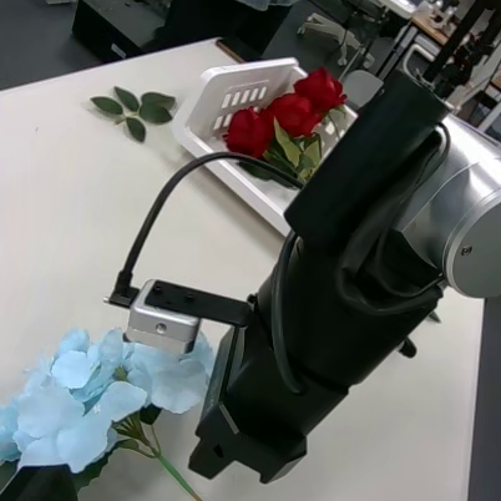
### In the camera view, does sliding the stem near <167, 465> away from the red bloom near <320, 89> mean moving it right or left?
left

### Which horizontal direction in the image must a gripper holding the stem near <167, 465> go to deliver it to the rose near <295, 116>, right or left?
right

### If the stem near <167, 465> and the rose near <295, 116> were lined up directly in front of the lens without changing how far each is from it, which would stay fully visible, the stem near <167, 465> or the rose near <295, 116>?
the stem

